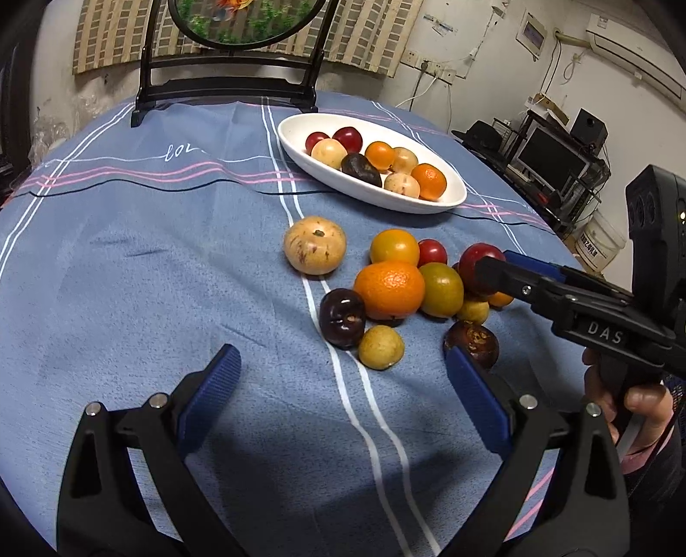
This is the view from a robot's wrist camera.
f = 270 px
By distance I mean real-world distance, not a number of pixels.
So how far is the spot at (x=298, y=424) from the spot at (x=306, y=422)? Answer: 0.004 meters
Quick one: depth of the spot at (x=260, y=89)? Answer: Somewhere near 0.405 meters.
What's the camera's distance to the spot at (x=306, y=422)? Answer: The depth is 0.113 meters.
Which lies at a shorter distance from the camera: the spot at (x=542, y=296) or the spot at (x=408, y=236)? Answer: Looks like the spot at (x=542, y=296).
